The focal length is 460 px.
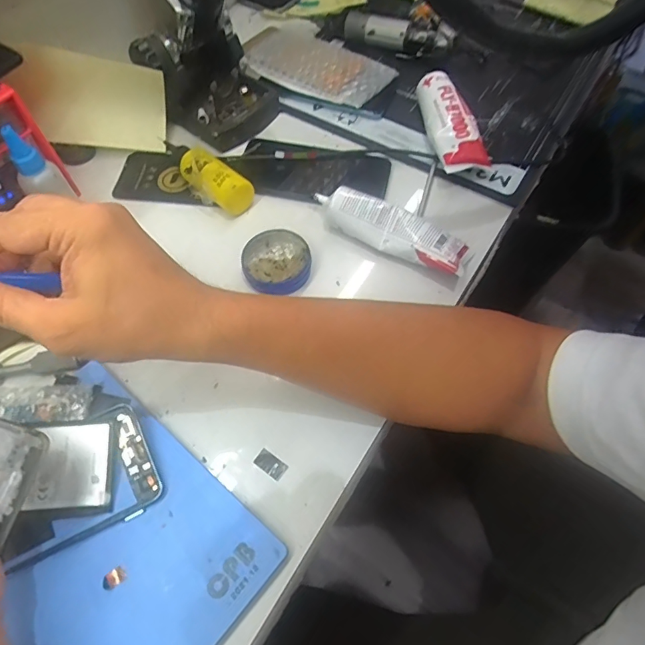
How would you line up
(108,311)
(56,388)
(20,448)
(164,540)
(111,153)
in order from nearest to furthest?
(108,311) < (20,448) < (164,540) < (56,388) < (111,153)

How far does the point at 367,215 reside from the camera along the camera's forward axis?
42.6 cm

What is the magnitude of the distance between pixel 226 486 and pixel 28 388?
174 millimetres

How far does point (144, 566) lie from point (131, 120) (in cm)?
43.3

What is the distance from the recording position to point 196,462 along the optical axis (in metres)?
0.34

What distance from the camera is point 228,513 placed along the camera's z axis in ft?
1.06

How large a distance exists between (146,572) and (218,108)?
464 millimetres

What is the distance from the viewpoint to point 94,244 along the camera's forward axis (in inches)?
9.31

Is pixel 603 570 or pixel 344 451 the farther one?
pixel 603 570

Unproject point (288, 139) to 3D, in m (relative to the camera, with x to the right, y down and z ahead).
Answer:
(-0.039, -0.211, 0.525)

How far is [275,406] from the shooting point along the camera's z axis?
0.36 meters

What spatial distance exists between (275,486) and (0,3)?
50.9 centimetres

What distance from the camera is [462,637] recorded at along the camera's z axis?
456 millimetres

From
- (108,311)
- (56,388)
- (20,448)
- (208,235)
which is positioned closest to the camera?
(108,311)

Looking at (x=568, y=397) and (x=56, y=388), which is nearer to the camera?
(x=568, y=397)

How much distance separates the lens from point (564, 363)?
30.6 centimetres

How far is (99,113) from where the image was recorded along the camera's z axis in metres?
0.48

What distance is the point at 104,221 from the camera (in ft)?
0.79

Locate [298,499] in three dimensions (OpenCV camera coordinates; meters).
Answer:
(-0.017, 0.129, 0.333)

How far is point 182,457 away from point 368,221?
26.0cm

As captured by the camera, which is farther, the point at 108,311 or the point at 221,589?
the point at 221,589

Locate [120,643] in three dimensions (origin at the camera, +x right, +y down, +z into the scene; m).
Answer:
(-0.125, 0.199, 0.283)

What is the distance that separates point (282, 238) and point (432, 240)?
5.64 inches
